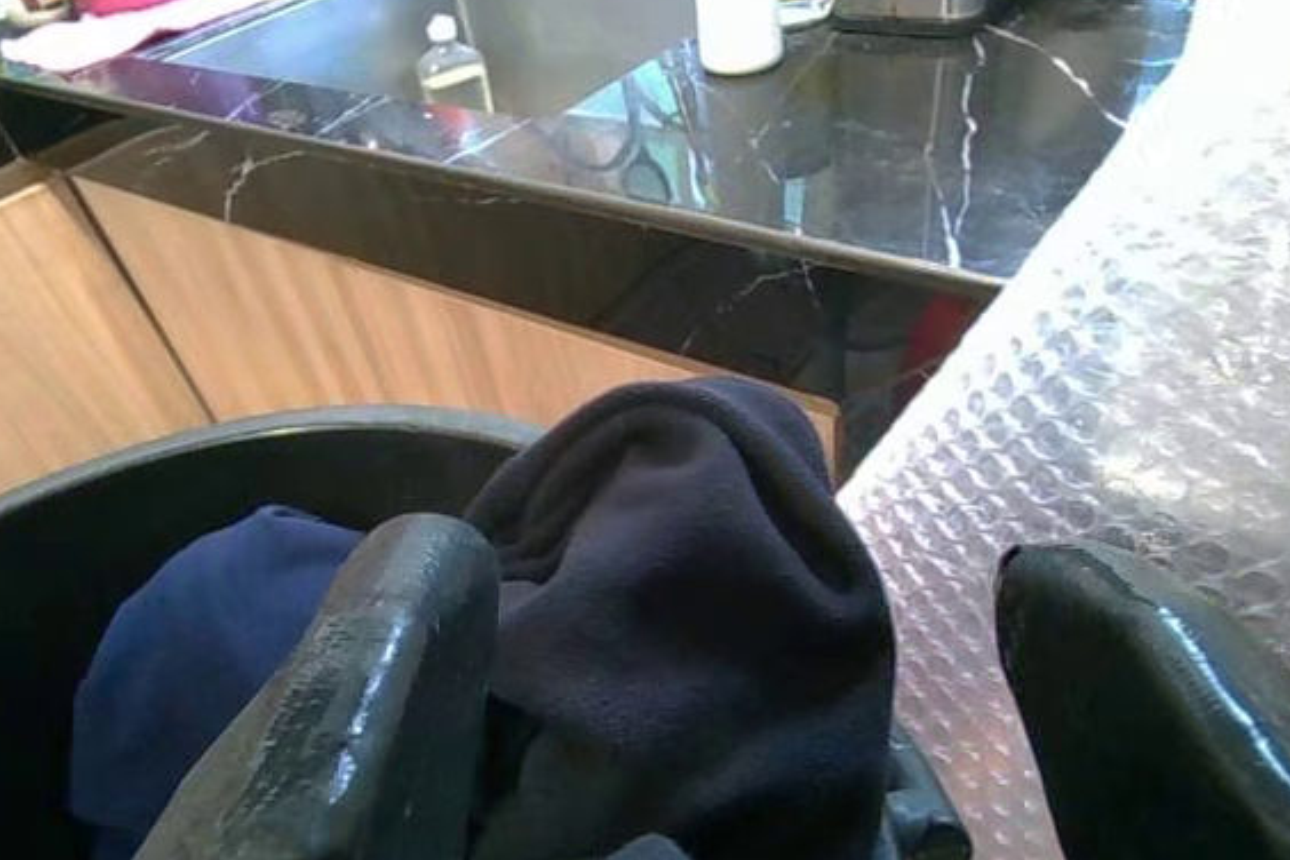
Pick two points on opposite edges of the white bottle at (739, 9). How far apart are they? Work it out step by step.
Physical span ≈ 5.5 cm
Opposite edges: (697, 13), (779, 6)
Span in pixels = √((779 - 697)² + (13 - 6)²) = 82 px
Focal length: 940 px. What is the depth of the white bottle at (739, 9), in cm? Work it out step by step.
Distance from the camera = focal length × physical span / span in pixels = 940 × 5.5 / 82 = 63.0 cm
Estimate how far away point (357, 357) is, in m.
0.865
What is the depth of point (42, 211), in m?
0.922
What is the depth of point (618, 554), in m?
0.148
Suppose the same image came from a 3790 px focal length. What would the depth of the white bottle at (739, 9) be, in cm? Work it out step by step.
Distance from the camera = focal length × physical span / span in pixels = 3790 × 5.5 / 82 = 254.2 cm
